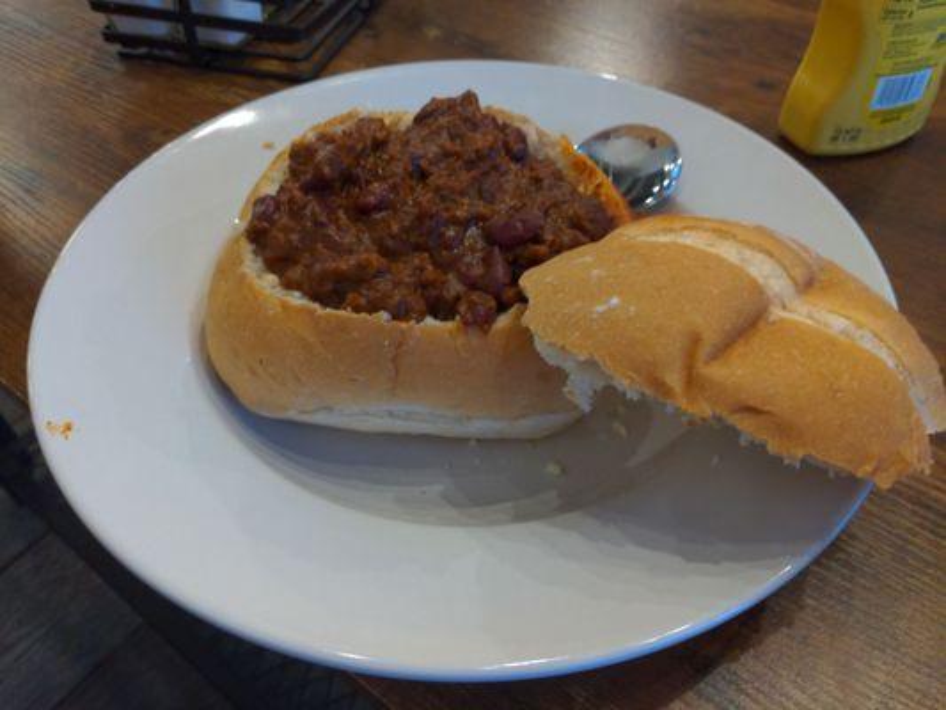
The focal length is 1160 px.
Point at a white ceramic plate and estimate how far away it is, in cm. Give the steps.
Location: (412, 503)
Edge pixels: (29, 368), (859, 496)
Size in the image = sqrt((859 - 29)^2 + (496 - 368)^2) = 840 px
Physical size: about 25.3 cm
Depth = focal length * physical size / size in the image = 1160 * 25.3 / 840 = 34.9 cm
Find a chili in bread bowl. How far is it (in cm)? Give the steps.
Location: (403, 274)
Edge pixels: (219, 373), (599, 171)
Size in the image = sqrt((599 - 219)^2 + (373 - 171)^2) = 430 px
Physical size: about 13.8 cm
Depth = focal length * physical size / size in the image = 1160 * 13.8 / 430 = 37.2 cm
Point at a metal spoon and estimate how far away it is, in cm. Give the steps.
Location: (636, 162)
Edge pixels: (590, 137), (675, 185)
Size in the image = sqrt((675 - 590)^2 + (185 - 137)^2) = 98 px
Physical size: about 3.7 cm
Depth = focal length * physical size / size in the image = 1160 * 3.7 / 98 = 43.8 cm
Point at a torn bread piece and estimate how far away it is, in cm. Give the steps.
Location: (742, 341)
Edge pixels: (533, 270), (945, 412)
Size in the image = sqrt((945 - 533)^2 + (412 - 270)^2) = 436 px
Physical size: about 12.0 cm
Depth = focal length * physical size / size in the image = 1160 * 12.0 / 436 = 31.9 cm
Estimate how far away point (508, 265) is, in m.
0.37
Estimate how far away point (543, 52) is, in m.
0.55
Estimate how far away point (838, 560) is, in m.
0.35
